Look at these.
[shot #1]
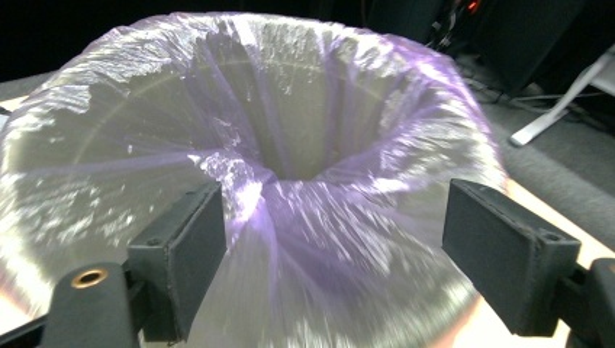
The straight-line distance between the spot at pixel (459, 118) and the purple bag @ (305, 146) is 12.5 centimetres.
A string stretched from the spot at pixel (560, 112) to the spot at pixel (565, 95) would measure 9.8 centimetres.
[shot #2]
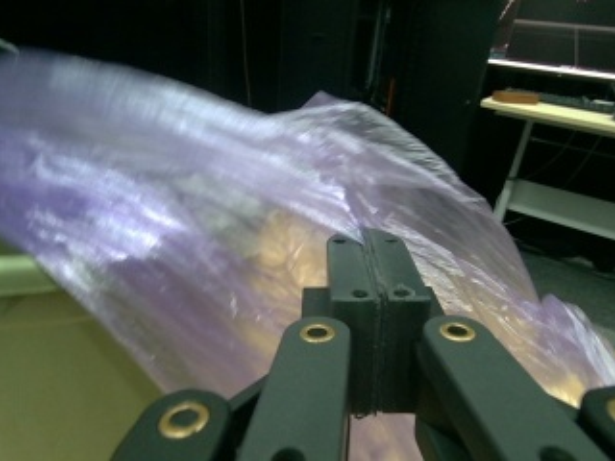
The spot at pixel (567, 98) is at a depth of 151.1 centimetres.
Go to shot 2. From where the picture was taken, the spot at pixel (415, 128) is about 191.9 centimetres away.
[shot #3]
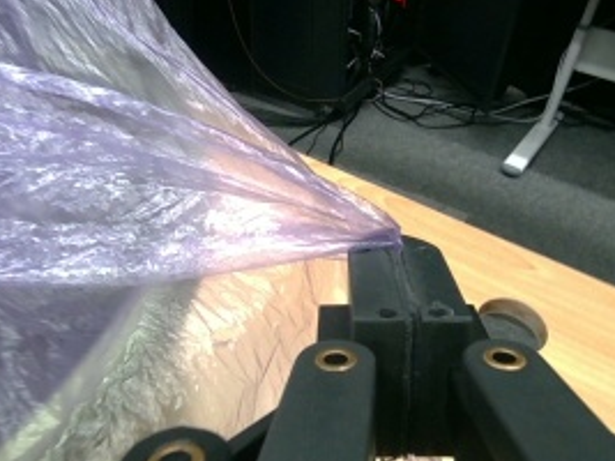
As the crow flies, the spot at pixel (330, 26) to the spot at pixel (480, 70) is 53.5 centimetres.
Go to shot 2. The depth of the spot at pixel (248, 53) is 157.1 centimetres.
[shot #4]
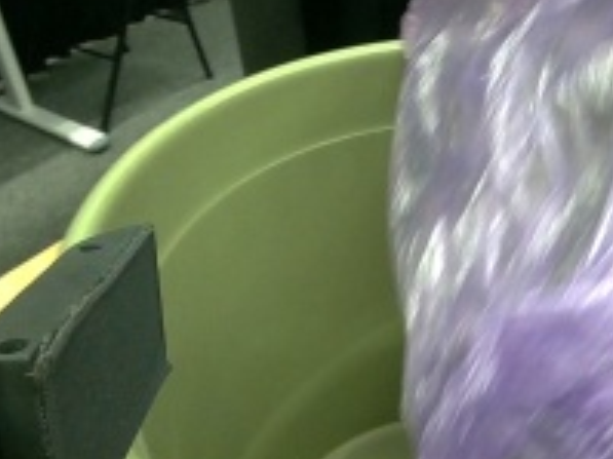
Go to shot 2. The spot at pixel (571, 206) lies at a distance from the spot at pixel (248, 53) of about 146.5 centimetres.
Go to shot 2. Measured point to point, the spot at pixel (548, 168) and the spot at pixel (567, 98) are 37.9 centimetres apart.
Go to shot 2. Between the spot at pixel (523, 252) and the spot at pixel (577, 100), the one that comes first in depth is the spot at pixel (577, 100).
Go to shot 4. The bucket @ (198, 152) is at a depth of 21.4 centimetres.
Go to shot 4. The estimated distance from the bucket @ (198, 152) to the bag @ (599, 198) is 11.9 centimetres.
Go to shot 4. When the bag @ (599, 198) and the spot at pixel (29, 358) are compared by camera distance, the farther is the bag @ (599, 198).
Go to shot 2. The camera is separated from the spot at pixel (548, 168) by 180.7 centimetres.
